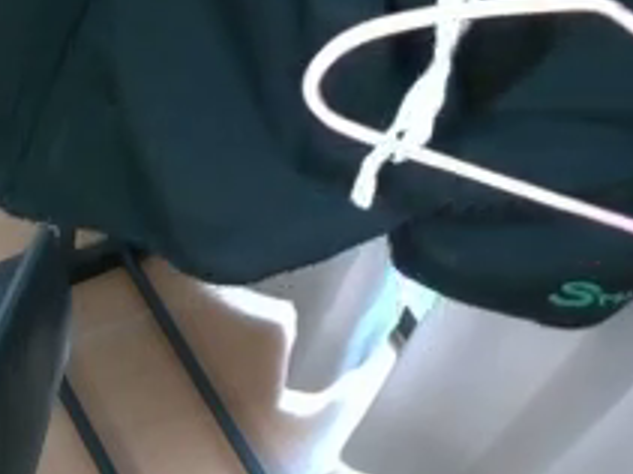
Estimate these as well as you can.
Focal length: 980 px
<question>What distance separates the surface at (x=118, y=166) from the camera? (Unit: inches) Roughly is fine.</question>
<answer>26 inches</answer>
<question>How far off is the surface at (x=148, y=175) from whoever took this picture? (Unit: inches) Roughly is fine.</question>
<answer>25 inches</answer>
<question>Which of these is closer to the viewer: the surface at (x=595, y=46) or the surface at (x=571, y=400)?</question>
<answer>The surface at (x=595, y=46)</answer>
<question>Is the surface at (x=325, y=469) located more distant from the camera compared to the surface at (x=418, y=193)?</question>
<answer>Yes</answer>
<question>What's the camera's distance to the surface at (x=193, y=28)? (Unit: inches) Roughly is fine.</question>
<answer>21 inches</answer>
